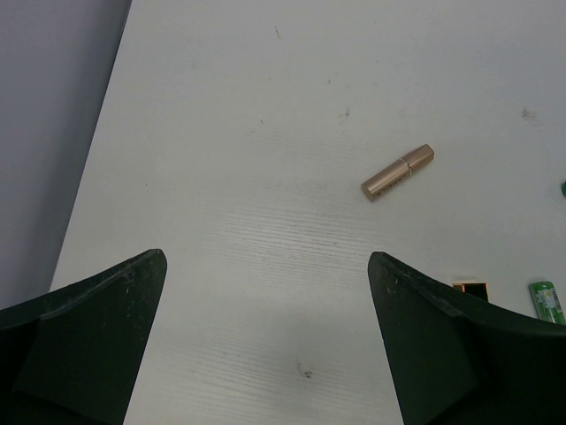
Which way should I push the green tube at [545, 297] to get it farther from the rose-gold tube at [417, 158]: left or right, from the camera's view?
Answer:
right
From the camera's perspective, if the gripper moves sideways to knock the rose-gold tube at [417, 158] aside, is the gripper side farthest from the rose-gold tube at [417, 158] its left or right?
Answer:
left
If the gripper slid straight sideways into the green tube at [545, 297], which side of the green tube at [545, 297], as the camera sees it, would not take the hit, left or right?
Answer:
right
